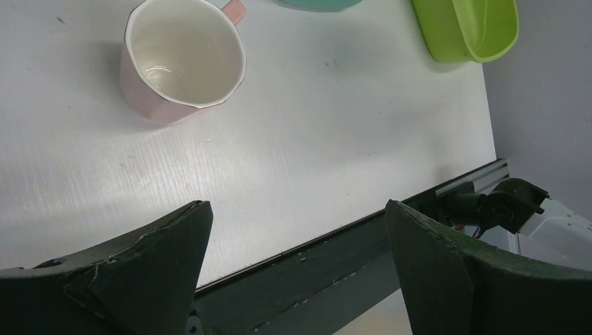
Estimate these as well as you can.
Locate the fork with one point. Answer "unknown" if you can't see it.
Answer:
unknown
